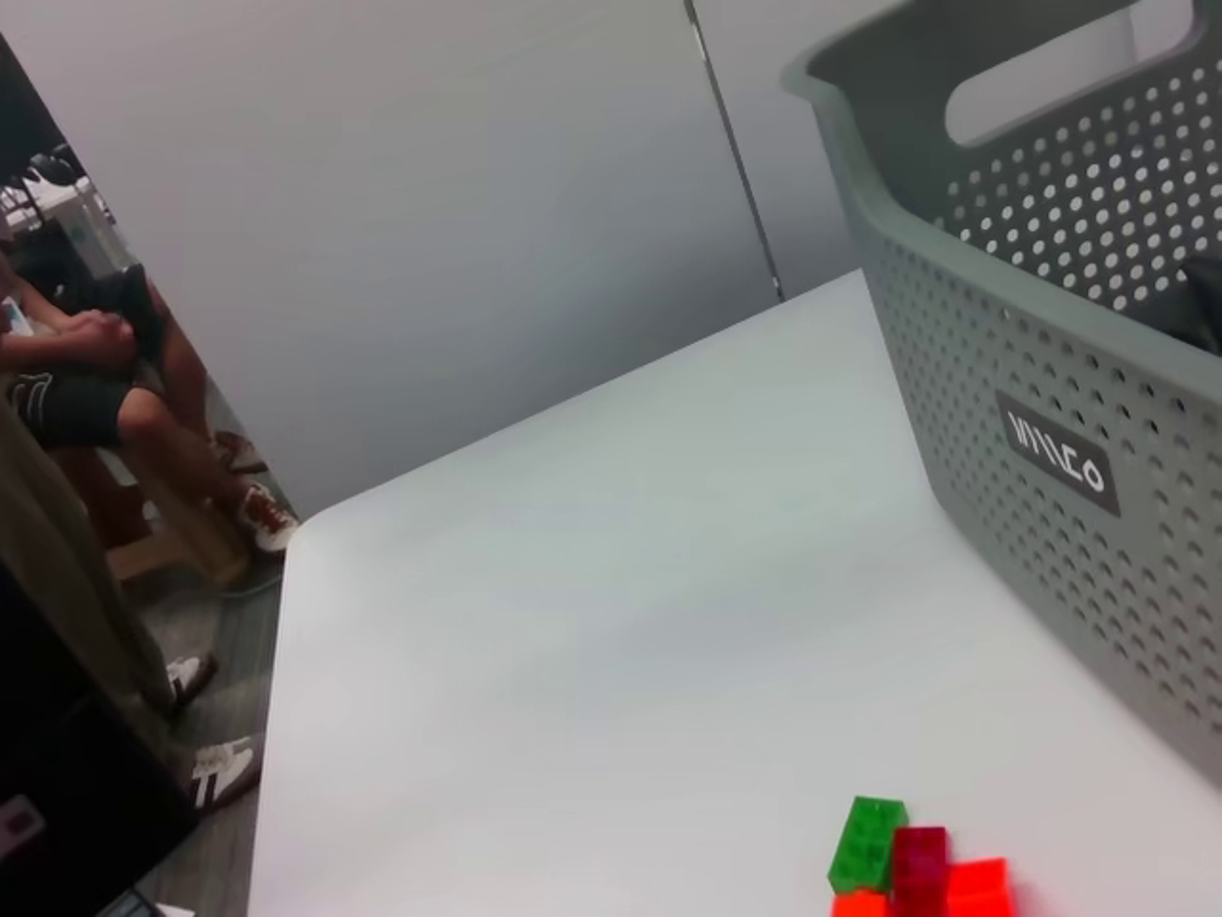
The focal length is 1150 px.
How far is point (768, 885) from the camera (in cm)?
37.2
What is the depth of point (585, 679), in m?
0.493
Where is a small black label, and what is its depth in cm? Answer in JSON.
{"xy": [1037, 438], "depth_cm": 33.0}
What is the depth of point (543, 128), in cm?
79.3
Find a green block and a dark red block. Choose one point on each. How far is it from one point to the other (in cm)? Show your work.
Green block: pixel (863, 851), depth ≈ 35.4 cm
Dark red block: pixel (923, 849), depth ≈ 34.7 cm
Difference across the image ≈ 1.6 cm
Depth difference = 35.4 - 34.7 = 0.7 cm
Distance = √(difference across the image² + depth difference²) = √(1.6² + 0.7²) = 1.7 cm
